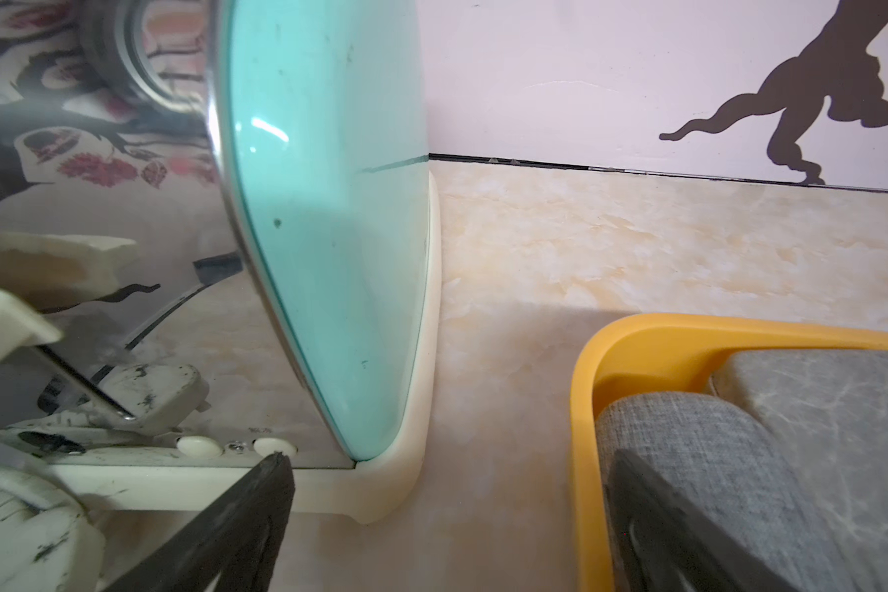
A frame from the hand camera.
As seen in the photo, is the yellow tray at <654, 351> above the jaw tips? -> yes
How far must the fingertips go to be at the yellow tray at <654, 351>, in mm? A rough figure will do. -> about 105 mm
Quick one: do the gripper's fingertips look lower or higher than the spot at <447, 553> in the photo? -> higher
